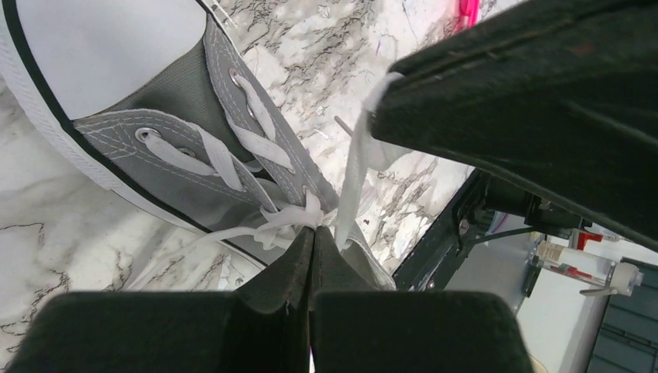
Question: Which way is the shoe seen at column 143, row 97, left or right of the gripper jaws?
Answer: Left.

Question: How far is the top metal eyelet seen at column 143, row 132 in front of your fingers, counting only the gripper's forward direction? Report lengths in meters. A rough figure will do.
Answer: Approximately 0.02 meters.

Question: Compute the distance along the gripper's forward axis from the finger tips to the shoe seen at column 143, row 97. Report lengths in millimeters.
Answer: Approximately 28 millimeters.

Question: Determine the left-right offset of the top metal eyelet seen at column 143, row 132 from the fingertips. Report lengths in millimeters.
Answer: Left 68 millimeters.

